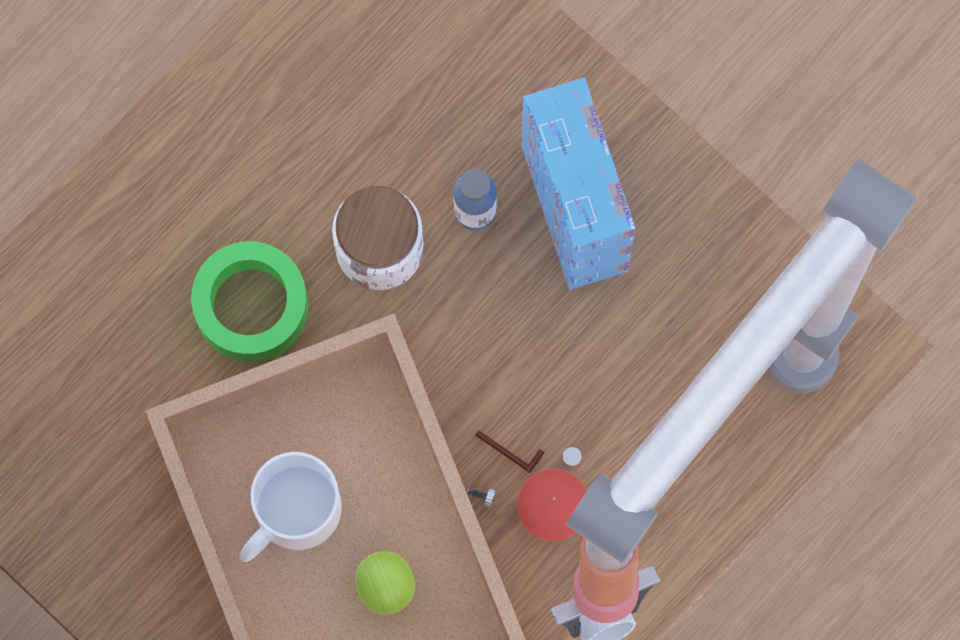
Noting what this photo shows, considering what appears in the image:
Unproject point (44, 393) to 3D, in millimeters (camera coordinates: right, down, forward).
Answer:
(-432, 73, 3964)

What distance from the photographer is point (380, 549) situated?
12.896 feet

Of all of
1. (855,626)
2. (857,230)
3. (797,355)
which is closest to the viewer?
(857,230)

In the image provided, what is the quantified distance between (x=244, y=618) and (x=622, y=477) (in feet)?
2.120

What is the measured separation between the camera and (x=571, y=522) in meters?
3.409

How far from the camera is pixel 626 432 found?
3.955 m

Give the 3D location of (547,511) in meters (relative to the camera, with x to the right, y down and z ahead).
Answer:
(0.065, 0.186, 3.876)

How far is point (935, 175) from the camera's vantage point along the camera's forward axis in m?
4.976

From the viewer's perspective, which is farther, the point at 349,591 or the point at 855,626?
the point at 855,626

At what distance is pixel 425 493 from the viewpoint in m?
3.941

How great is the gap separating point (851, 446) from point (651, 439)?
1553 millimetres

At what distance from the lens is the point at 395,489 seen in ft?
12.933

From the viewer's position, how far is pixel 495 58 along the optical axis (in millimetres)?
4028

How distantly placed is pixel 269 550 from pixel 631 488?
2.097ft

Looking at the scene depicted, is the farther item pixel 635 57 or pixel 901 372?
pixel 635 57

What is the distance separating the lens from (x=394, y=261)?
152.84 inches

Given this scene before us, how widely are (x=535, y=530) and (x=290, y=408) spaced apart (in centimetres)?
27.7
